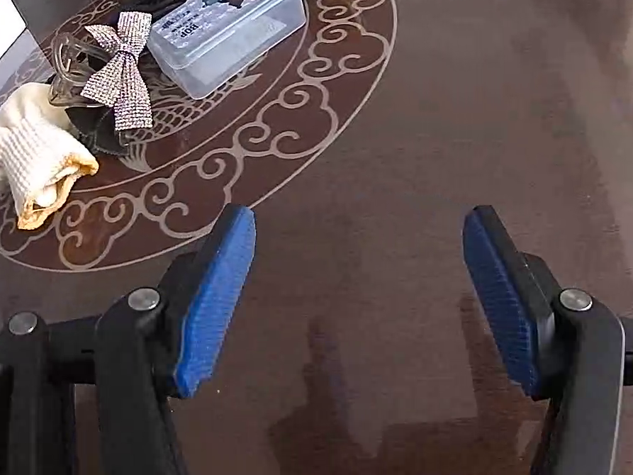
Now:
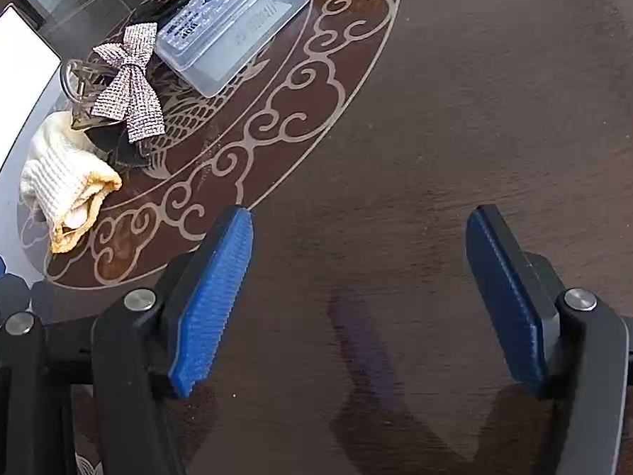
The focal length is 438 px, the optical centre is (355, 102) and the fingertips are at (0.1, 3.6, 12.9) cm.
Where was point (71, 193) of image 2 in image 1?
[47, 170]
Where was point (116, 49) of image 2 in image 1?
[111, 33]
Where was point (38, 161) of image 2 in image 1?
[10, 131]
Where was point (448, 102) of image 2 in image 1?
[430, 145]
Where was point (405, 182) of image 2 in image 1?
[388, 210]
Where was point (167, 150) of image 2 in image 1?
[147, 143]
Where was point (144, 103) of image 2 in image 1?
[135, 94]
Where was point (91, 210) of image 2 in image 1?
[62, 190]
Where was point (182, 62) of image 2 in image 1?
[178, 60]
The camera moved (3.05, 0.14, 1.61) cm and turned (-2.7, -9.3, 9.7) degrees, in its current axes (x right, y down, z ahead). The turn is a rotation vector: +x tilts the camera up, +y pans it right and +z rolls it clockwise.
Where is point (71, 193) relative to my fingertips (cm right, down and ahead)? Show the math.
Same point in image 1: (47, 170)
Lens distortion: significant, but it mostly cancels in the depth
With the camera's turn undone = (47, 170) rotated by (2.7, 9.3, -9.7) degrees = (157, 184)
Parallax in x = 157 − 71 = 86 px
Pixels from centre = 157 − 355 = -198 px
Depth = (focal length × move right − pixels from centre × move ahead) ÷ parallax = (438 × 3.05 − (-198) × 1.61) ÷ 86 = (1335.9 − (-318.78)) ÷ 86 = 1654.68 ÷ 86 = 19.2 cm
Right of the camera ≈ -15.0 cm
Down from the camera ≈ 4.8 cm
Offset = (right, down, depth) − fingertips = (-15.0, 4.8, 19.2) − (0.1, 3.6, 12.9) = (-15.1, 1.2, 6.3) cm
If I closed now, would that point be between the fingertips? no
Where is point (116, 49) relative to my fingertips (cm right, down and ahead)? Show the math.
Same point in image 1: (111, 33)
Lens distortion: significant, but it mostly cancels in the depth
With the camera's turn undone = (111, 33) rotated by (2.7, 9.3, -9.7) degrees = (187, 51)
Parallax in x = 187 − 116 = 71 px
Pixels from centre = 187 − 355 = -168 px
Depth = (focal length × move right − pixels from centre × move ahead) ÷ parallax = (438 × 3.05 − (-168) × 1.61) ÷ 71 = (1335.9 − (-270.48)) ÷ 71 = 1606.38 ÷ 71 = 22.6 cm
Right of the camera ≈ -13.8 cm
Down from the camera ≈ -3.0 cm
Offset = (right, down, depth) − fingertips = (-13.8, -3.0, 22.6) − (0.1, 3.6, 12.9) = (-13.9, -6.6, 9.7) cm
If I closed now, would that point be between the fingertips? no
